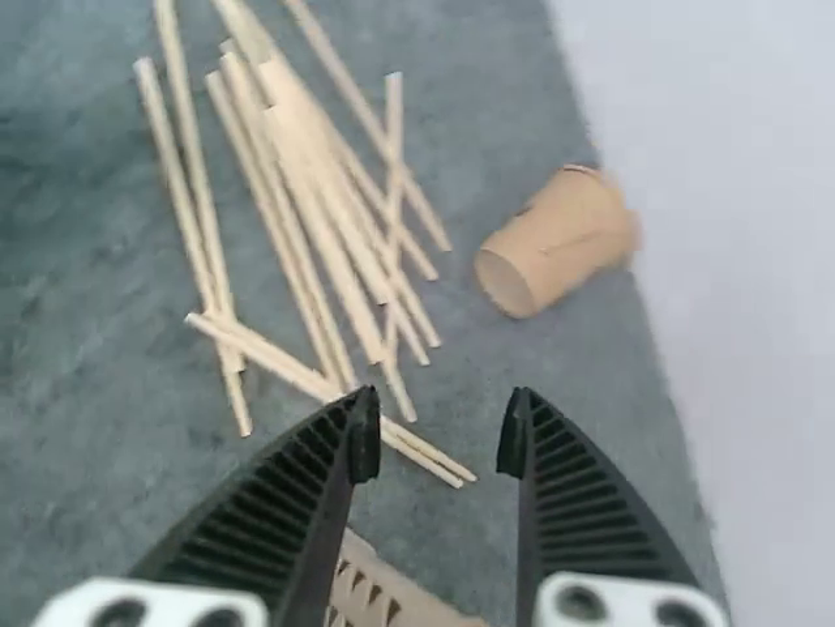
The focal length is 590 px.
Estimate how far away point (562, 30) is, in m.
0.449
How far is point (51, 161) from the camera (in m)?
0.270
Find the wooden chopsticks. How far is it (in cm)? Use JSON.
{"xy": [307, 195], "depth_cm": 32.6}
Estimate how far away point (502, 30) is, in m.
0.421
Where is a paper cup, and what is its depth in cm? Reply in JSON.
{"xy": [556, 242], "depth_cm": 35.5}
